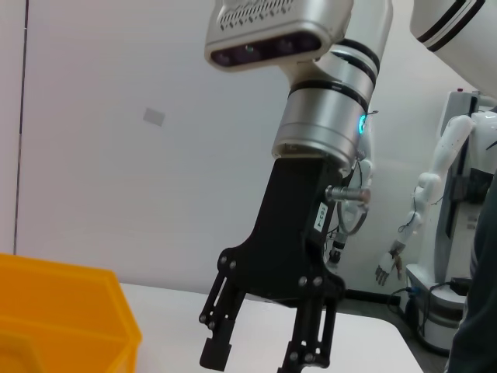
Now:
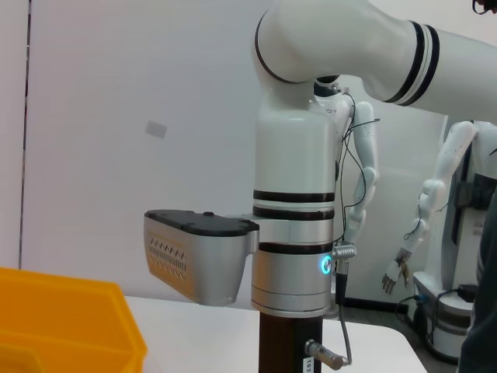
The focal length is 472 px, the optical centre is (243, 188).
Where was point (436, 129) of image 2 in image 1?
[433, 122]
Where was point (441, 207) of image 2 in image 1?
[436, 201]
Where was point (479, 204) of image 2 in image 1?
[474, 199]
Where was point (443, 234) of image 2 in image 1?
[437, 227]
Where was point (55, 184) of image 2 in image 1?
[51, 170]
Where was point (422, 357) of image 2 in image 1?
[412, 348]
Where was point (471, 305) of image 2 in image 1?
[464, 298]
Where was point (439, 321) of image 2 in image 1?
[430, 313]
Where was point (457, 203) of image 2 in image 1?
[452, 197]
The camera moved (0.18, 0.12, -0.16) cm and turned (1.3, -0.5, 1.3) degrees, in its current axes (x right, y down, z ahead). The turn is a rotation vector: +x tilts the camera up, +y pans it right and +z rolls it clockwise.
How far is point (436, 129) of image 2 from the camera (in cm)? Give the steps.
Match in image 1: (433, 122)
Lens distortion: small
With the camera's turn undone = (433, 122) rotated by (-1.3, 0.5, -1.3) degrees = (436, 128)
Shift in y = 128 - 129 = -1 px, too small to triangulate
Depth by eye ≈ 263.9 cm
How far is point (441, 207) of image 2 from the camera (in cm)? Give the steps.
Match in image 1: (436, 201)
Lens distortion: small
With the camera's turn undone = (436, 201) rotated by (-1.3, 0.5, -1.3) degrees = (441, 207)
Shift in x = 441 - 441 = 0 px, too small to triangulate
Depth by eye ≈ 239.1 cm
